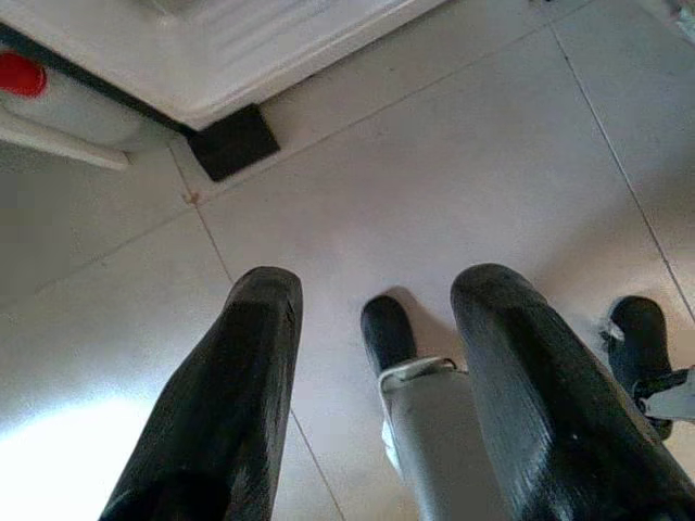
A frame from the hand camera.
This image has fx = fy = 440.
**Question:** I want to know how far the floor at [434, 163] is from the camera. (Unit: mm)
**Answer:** Roughly 637 mm

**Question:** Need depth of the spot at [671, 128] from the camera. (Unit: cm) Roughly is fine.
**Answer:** Roughly 60 cm

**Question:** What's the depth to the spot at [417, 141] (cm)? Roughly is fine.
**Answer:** Roughly 64 cm

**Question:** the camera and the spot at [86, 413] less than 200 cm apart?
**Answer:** Yep

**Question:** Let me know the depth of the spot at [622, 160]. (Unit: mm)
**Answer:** Roughly 612 mm

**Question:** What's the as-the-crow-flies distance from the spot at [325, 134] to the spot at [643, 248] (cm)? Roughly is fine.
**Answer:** Roughly 48 cm

